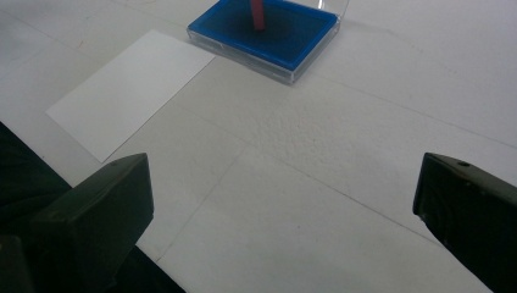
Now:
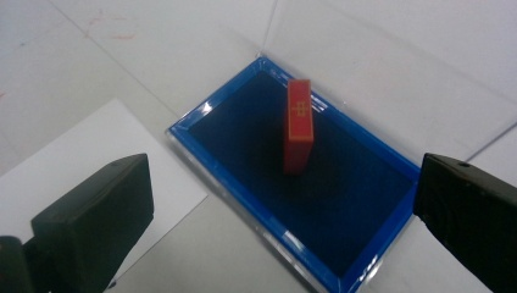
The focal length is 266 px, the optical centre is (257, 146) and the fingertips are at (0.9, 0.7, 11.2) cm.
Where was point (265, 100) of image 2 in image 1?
[239, 5]
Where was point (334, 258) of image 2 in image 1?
[286, 56]
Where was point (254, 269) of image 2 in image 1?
[243, 78]
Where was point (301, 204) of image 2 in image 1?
[266, 41]
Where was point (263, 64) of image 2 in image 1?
out of view
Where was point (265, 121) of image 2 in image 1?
[240, 13]
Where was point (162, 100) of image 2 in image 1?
[181, 24]
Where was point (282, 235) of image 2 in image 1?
[258, 54]
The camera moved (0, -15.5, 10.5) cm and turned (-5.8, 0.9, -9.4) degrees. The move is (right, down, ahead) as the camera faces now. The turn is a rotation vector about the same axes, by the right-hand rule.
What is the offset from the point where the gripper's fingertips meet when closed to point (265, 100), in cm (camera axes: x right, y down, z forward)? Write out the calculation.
In image 1: (239, 5)
Lens distortion: small
Without the rotation = (239, 5) rotated by (5.8, -0.9, 9.4) degrees = (261, -33)
Parallax in y = -33 − 100 = -133 px
Pixels from centre = -33 − 146 = -179 px
Depth = (focal length × move down − pixels from centre × move ahead) / parallax = (266 × (-15.5) − (-179) × 10.5) / (-133) = (-4123 − (-1879.5)) / (-133) = -2243.5 / (-133) = 16.9 cm
Right of the camera = (x − centre x) × depth / focal length = (265 − 257) × 16.9 / 266 = 0.5 cm
Down from the camera = (y − centre y) × depth / focal length = (100 − 146) × 16.9 / 266 = -2.9 cm
Offset = (right, down, depth) − fingertips = (0.5, -2.9, 16.9) − (0.9, 0.7, 11.2) = (-0.4, -3.6, 5.7) cm
Would closing now pinch that exact spot? no
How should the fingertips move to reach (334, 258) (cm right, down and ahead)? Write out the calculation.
In image 1: (286, 56)
Lens distortion: small
Without the rotation = (286, 56) rotated by (5.8, -0.9, 9.4) degrees = (300, 31)
Parallax in y = 31 − 258 = -227 px
Pixels from centre = 31 − 146 = -115 px
Depth = (focal length × move down − pixels from centre × move ahead) / parallax = (266 × (-15.5) − (-115) × 10.5) / (-227) = (-4123 − (-1207.5)) / (-227) = -2915.5 / (-227) = 12.8 cm
Right of the camera = (x − centre x) × depth / focal length = (334 − 257) × 12.8 / 266 = 3.7 cm
Down from the camera = (y − centre y) × depth / focal length = (258 − 146) × 12.8 / 266 = 5.4 cm
Offset = (right, down, depth) − fingertips = (3.7, 5.4, 12.8) − (0.9, 0.7, 11.2) = (2.8, 4.7, 1.6) cm
Would closing now pinch that exact spot? no
